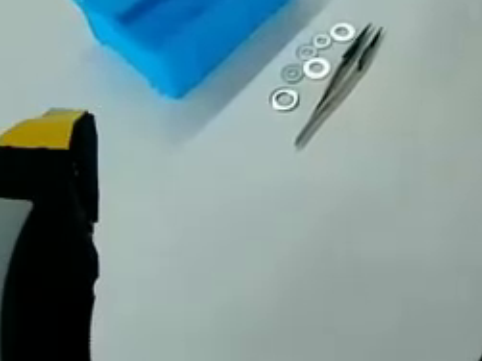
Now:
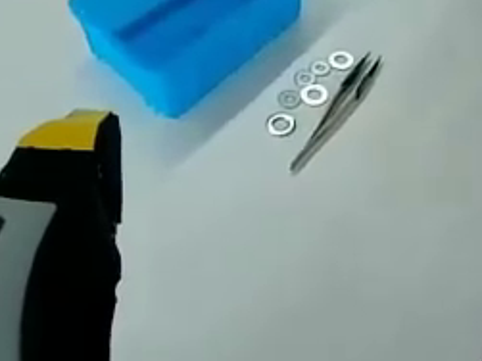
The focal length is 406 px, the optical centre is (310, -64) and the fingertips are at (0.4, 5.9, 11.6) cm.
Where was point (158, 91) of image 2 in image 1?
[161, 72]
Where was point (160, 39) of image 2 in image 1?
[160, 20]
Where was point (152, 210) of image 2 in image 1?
[157, 191]
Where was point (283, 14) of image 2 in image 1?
out of view
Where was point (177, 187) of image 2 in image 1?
[182, 167]
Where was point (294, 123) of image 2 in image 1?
[298, 98]
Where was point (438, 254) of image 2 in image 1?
[446, 230]
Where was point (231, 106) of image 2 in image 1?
[234, 83]
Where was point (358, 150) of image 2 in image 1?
[364, 125]
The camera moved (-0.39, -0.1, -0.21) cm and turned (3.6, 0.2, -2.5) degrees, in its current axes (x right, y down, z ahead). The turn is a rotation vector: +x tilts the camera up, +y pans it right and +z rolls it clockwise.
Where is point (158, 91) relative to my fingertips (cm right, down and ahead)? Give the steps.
Same point in image 1: (161, 72)
Lens distortion: too large to triangulate
Depth by eye ~ 22.8 cm
Right of the camera ~ -9.5 cm
Down from the camera ~ 9.7 cm
From the fingertips = (right, down, depth) - fingertips = (-9.5, 9.7, 22.8) - (0.4, 5.9, 11.6) = (-9.9, 3.8, 11.2) cm
Is that point where the fingertips would close? no
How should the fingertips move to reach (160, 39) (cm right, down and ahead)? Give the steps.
Same point in image 1: (160, 20)
Lens distortion: too large to triangulate
Depth by eye ~ 31.4 cm
Right of the camera ~ -12.5 cm
Down from the camera ~ 8.6 cm
From the fingertips = (right, down, depth) - fingertips = (-12.5, 8.6, 31.4) - (0.4, 5.9, 11.6) = (-12.9, 2.7, 19.8) cm
Is that point where the fingertips would close? no
